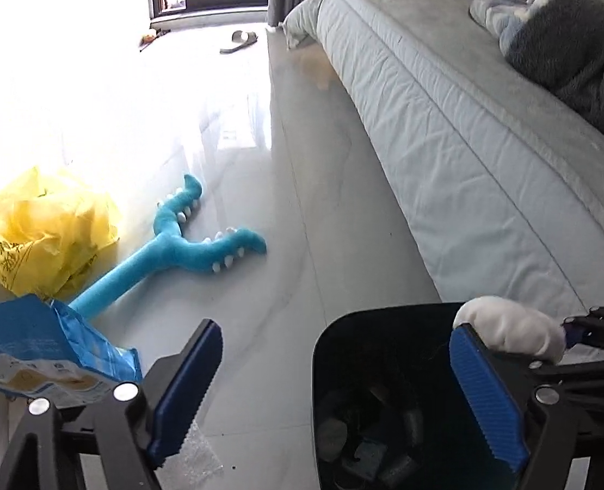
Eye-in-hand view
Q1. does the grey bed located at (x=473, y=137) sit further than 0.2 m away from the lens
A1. yes

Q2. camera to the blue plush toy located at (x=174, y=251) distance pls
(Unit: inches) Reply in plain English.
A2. Measured from the camera, the blue plush toy located at (x=174, y=251) is 24.6 in away.

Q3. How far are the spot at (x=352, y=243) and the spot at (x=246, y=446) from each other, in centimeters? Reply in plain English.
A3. The spot at (x=246, y=446) lies at a distance from the spot at (x=352, y=243) of about 45.7 cm.

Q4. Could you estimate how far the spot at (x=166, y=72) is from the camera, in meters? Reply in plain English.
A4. The range from the camera to the spot at (x=166, y=72) is 1.196 m.

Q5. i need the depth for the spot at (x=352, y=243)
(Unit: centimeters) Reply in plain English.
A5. The camera is separated from the spot at (x=352, y=243) by 71.1 cm.

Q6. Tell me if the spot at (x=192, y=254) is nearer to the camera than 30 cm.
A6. no

